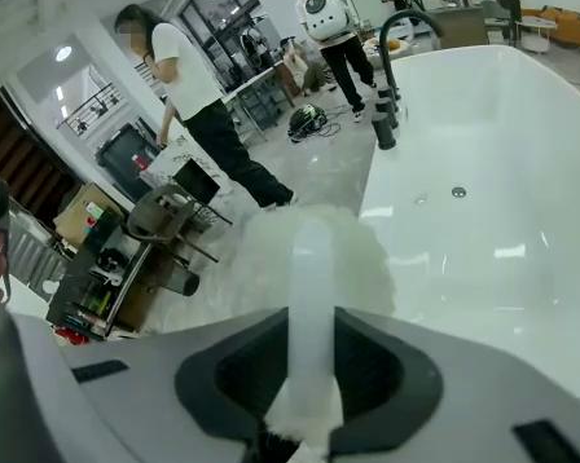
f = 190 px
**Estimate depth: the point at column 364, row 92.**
202.3 cm

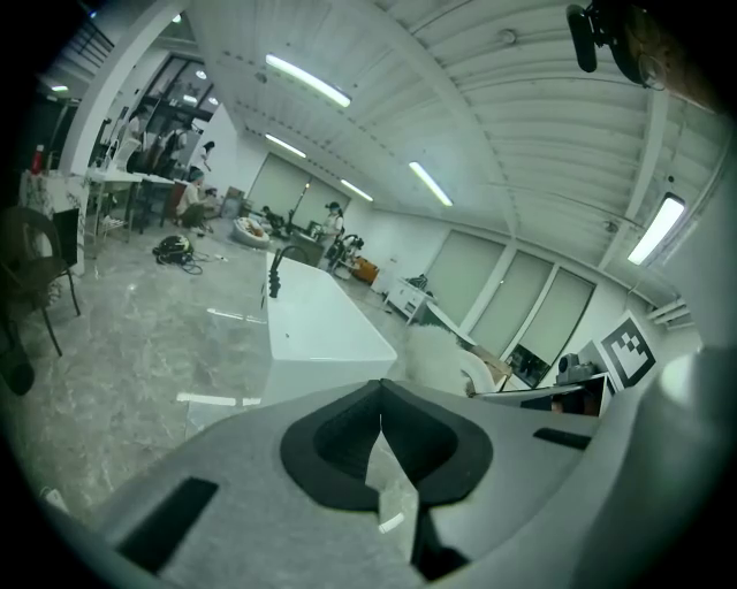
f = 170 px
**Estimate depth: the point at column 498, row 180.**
193.1 cm

